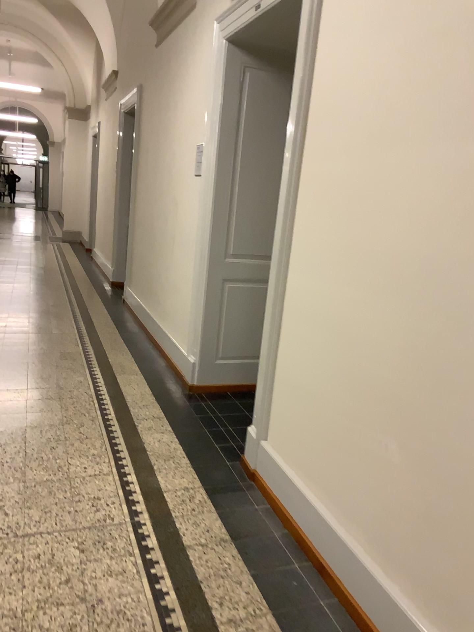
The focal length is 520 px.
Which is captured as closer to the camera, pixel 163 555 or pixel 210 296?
pixel 163 555

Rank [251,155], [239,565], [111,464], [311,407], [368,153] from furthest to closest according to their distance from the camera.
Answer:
[251,155]
[111,464]
[311,407]
[239,565]
[368,153]

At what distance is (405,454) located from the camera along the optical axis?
5.47ft

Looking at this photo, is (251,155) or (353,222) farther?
(251,155)

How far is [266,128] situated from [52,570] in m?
2.80

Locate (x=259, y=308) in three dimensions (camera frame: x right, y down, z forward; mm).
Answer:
(170, -3, 3840)

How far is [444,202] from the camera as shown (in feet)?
5.00

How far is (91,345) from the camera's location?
462 centimetres

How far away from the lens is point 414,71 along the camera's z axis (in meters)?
1.66

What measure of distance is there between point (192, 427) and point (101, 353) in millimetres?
1565

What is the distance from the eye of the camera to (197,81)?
3.99 m

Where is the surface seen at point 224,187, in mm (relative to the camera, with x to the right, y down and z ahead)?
(-76, -807, 3482)

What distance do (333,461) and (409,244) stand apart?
0.92 metres

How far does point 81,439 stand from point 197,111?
257 centimetres

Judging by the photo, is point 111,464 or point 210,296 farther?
point 210,296

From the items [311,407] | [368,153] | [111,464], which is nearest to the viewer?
[368,153]

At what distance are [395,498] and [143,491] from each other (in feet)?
3.99

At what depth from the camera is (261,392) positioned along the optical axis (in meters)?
2.64

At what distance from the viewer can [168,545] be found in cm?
208

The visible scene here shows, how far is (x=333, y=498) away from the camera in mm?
2059

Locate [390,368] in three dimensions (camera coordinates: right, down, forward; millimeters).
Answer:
(514, 196, 1747)

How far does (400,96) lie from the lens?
1722 millimetres

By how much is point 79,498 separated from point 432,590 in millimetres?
1499
